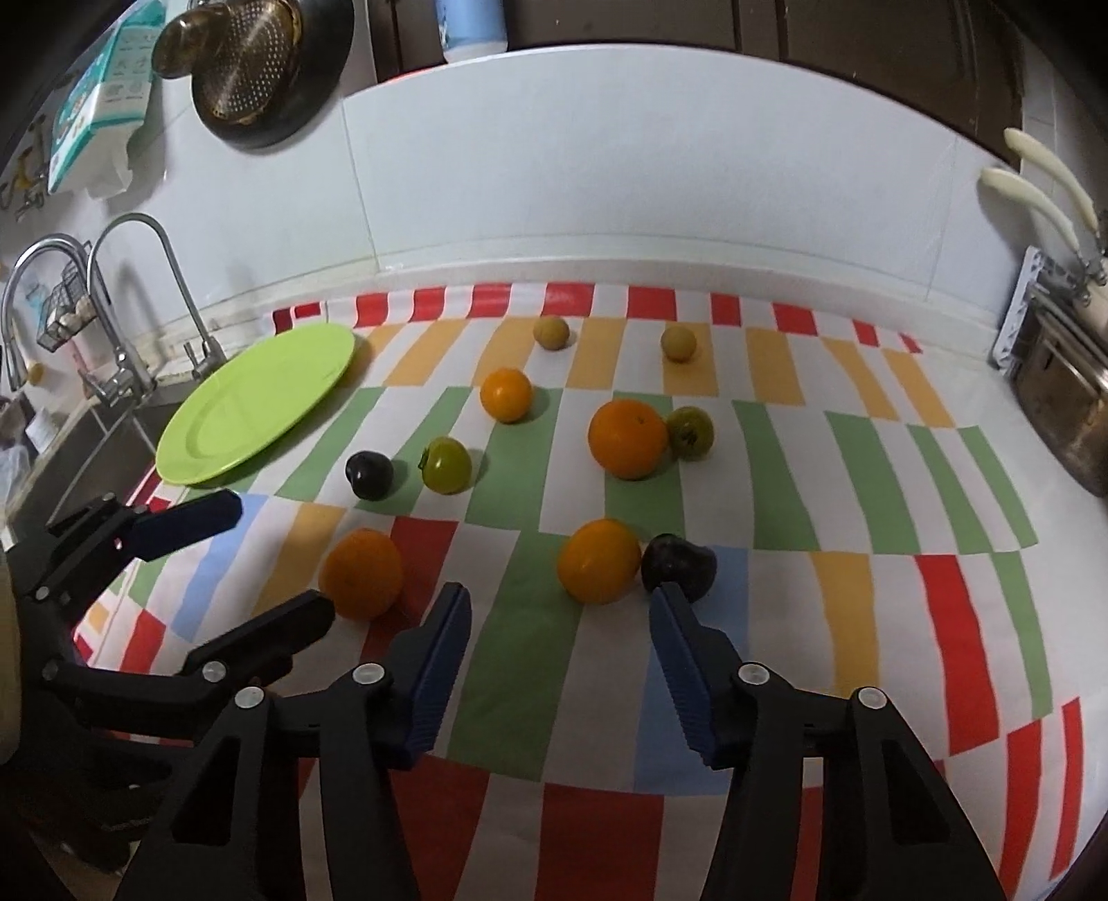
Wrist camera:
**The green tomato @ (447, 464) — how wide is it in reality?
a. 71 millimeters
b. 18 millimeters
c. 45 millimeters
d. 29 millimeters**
d

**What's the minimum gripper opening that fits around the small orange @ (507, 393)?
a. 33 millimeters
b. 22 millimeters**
a

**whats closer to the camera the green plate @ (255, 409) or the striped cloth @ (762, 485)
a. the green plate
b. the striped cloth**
b

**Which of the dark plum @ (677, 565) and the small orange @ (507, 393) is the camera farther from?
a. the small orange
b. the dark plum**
a

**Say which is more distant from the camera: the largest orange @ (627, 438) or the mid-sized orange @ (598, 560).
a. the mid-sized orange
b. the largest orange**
b

